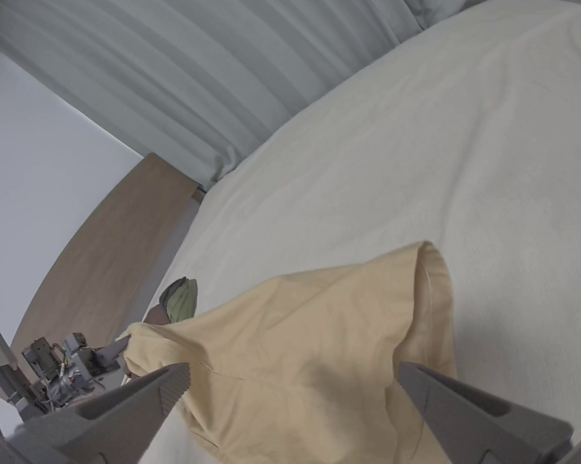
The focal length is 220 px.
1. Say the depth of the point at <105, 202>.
Roughly 0.964 metres.
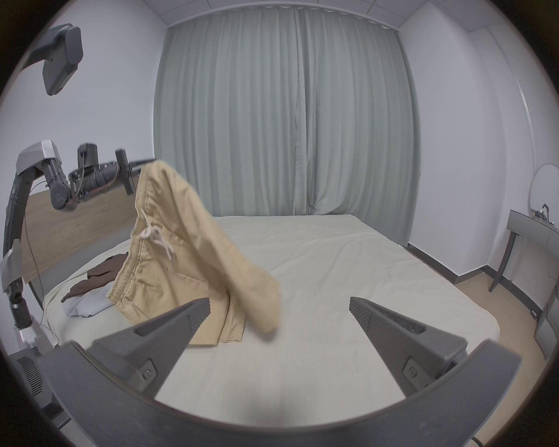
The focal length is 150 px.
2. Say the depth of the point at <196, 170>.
Roughly 1.336 metres.
